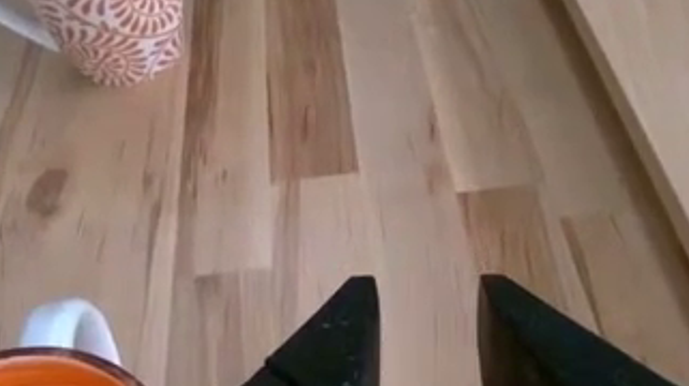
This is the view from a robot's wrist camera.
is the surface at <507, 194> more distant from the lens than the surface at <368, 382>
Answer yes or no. Yes
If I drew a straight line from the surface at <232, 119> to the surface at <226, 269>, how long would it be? About 94 mm
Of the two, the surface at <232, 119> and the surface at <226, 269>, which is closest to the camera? The surface at <226, 269>
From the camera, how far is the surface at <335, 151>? About 352 mm
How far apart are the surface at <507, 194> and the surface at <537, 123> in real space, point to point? About 51 mm
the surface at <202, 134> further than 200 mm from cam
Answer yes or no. Yes
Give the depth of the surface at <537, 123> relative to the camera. About 357 mm
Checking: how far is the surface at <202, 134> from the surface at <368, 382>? About 301 mm
